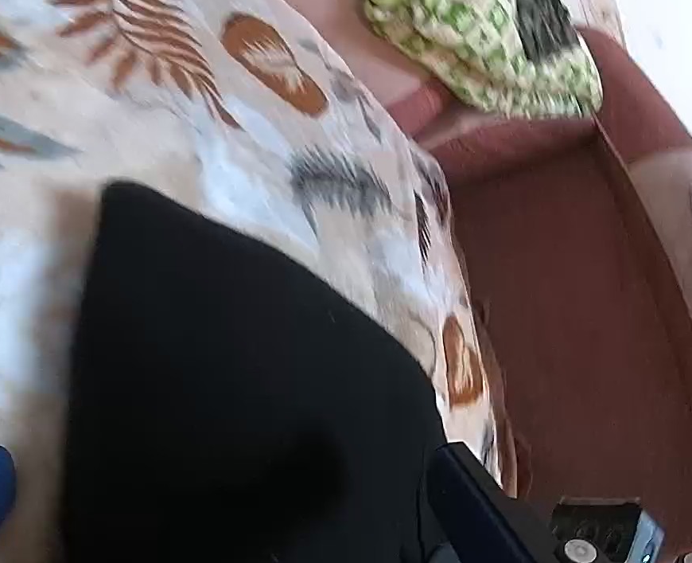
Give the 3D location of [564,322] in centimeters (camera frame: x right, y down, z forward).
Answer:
(34.5, 5.9, 71.1)

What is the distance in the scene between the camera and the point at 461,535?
98 millimetres

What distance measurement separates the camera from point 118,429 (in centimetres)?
11.2

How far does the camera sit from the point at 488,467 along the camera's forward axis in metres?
0.51

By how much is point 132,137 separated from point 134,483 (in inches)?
5.24

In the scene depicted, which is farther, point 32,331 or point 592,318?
point 592,318

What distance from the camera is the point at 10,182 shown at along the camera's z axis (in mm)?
119

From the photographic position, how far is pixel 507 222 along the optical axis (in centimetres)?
83.6

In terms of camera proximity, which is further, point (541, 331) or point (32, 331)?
point (541, 331)

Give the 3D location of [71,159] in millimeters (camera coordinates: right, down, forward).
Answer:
(-91, -43, 144)

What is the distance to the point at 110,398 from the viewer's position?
0.11m

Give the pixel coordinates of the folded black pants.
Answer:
(231, 483)

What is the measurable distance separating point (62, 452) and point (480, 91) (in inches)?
29.41

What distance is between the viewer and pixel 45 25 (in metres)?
0.15

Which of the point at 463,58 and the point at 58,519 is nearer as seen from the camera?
the point at 58,519

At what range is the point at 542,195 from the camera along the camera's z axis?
0.83 metres

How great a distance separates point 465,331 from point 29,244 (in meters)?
0.55

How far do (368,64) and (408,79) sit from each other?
0.224 ft
